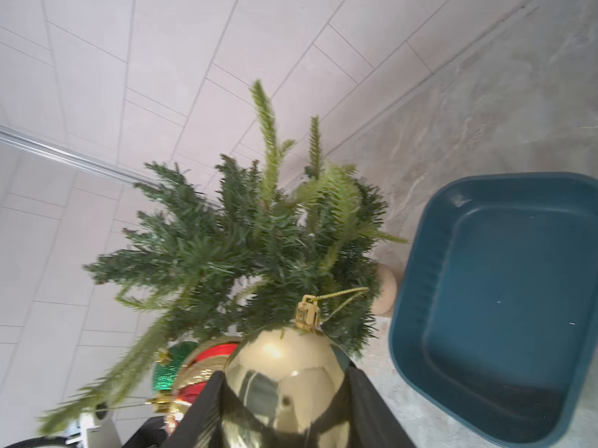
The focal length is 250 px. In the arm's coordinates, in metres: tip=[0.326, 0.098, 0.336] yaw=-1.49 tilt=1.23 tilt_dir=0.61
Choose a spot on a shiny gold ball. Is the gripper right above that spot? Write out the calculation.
Shiny gold ball: at (284, 383)
Spot straight below the gripper: (546, 381)
Offset right in the image: about 0.017 m (as if seen from straight overhead; perspective puts the point's pixel left of the landing spot)
Offset up in the image: about -0.001 m
Image right, in the arm's axes = (cos(yaw), sin(yaw)) = (cos(-1.49), sin(-1.49)) = (0.081, -0.997)
Image up, in the arm's axes = (-sin(yaw), cos(yaw)) = (0.997, 0.081)
Move = offset right * image right + offset up * image up = 0.017 * (0.081, -0.997) + (-0.001) * (0.997, 0.081) = (0.000, -0.017) m
Goal = tip + move = (0.326, 0.098) + (0.000, -0.017) = (0.326, 0.081) m
Length of the move = sqrt(0.000^2 + (-0.017)^2) = 0.017 m
Lined up (within 0.02 m)? 0.017 < 0.02, so yes
